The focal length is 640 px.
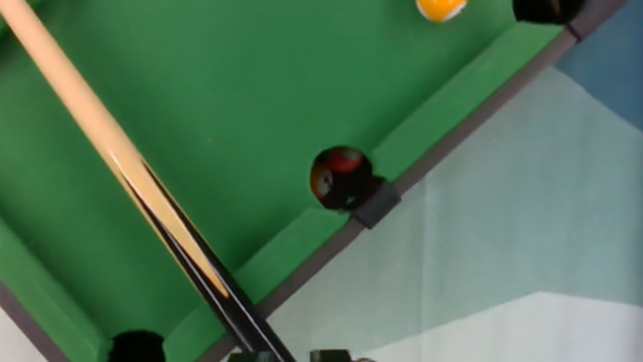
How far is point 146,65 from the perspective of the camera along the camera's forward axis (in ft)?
1.138

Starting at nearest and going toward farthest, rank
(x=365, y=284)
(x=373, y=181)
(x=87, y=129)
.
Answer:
(x=87, y=129), (x=373, y=181), (x=365, y=284)

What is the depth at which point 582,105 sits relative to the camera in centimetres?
41.1

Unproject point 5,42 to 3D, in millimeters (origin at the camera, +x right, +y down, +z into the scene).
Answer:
(-169, -74, 342)

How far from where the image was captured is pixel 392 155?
0.334 meters

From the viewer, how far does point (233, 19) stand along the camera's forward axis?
1.151ft

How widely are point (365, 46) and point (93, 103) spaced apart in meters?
0.145

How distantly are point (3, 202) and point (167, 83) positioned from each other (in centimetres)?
10.8

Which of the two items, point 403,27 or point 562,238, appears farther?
point 562,238

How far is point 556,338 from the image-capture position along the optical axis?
0.401 meters

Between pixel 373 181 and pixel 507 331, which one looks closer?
pixel 373 181

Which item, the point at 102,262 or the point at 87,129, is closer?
the point at 87,129

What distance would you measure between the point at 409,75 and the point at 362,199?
2.90 inches

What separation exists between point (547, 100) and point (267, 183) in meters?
0.189

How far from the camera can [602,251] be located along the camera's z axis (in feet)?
1.329

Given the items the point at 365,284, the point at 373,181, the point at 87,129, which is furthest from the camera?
the point at 365,284

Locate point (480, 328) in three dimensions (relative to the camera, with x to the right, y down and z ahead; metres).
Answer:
(0.098, 0.090, 0.400)

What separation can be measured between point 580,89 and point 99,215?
29.8 centimetres

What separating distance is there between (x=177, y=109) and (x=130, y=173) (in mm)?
52

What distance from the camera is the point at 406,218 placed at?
0.403 m

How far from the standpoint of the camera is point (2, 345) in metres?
0.385

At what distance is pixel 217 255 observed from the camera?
340 millimetres

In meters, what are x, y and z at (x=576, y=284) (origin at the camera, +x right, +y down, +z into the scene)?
(0.156, 0.063, 0.403)
